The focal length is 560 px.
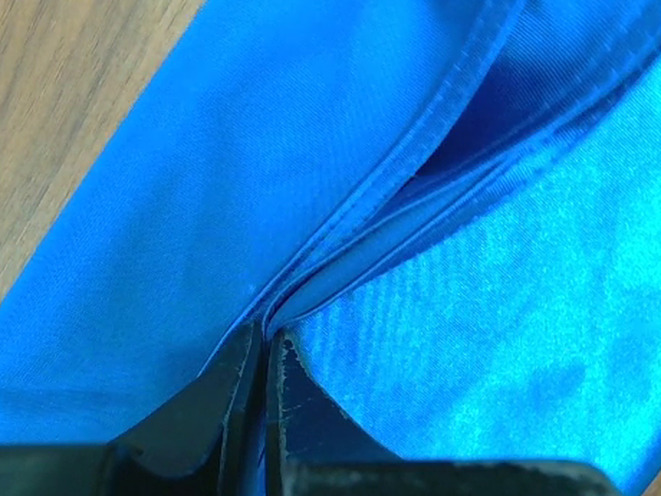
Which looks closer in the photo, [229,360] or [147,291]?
[229,360]

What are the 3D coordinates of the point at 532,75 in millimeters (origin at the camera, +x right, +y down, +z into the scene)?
(49, -42, 139)

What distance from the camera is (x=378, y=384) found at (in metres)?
0.151

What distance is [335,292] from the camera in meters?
0.143

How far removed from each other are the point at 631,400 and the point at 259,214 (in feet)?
0.371

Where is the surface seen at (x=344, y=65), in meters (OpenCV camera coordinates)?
(0.003, -0.044, 0.136)

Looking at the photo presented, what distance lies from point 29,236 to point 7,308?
2.0 cm

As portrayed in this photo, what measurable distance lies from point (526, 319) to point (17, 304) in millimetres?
136

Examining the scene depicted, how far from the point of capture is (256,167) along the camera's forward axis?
0.455ft

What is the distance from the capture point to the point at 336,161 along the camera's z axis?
0.458 ft

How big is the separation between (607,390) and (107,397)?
0.136m

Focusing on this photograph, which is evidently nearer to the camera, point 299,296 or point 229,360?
point 229,360

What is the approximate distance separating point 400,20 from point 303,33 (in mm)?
23

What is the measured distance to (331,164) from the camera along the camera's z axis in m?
0.140

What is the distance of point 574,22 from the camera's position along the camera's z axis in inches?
5.37

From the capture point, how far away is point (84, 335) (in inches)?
5.72

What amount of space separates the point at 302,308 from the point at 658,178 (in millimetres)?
96

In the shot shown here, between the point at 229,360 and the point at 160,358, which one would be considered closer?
the point at 229,360

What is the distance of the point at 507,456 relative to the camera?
15.7 centimetres

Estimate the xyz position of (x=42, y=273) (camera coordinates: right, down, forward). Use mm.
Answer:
(-77, 7, 144)

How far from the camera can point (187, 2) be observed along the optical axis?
0.140 meters
